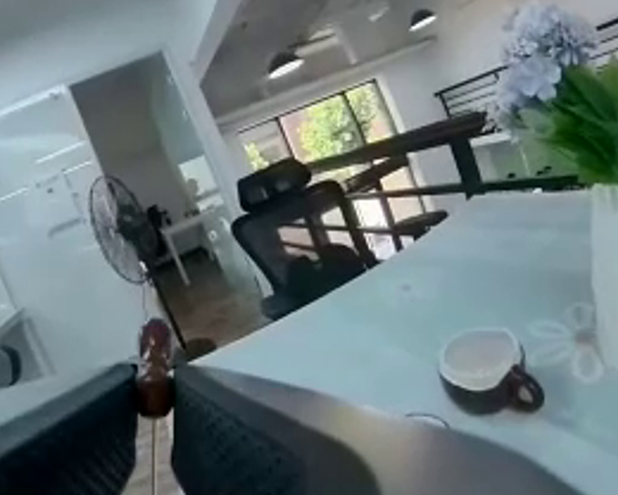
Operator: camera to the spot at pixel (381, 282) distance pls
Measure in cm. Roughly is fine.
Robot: About 87 centimeters from the camera.
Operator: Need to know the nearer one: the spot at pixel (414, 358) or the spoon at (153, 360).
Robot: Going with the spoon at (153, 360).
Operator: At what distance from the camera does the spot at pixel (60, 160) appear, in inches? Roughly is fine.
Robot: Approximately 90 inches.
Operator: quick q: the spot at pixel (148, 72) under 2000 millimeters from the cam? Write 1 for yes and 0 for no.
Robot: 0
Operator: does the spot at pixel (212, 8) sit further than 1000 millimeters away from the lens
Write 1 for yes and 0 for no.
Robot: 1
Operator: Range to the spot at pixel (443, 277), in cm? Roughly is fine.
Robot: I'd estimate 80 centimeters.
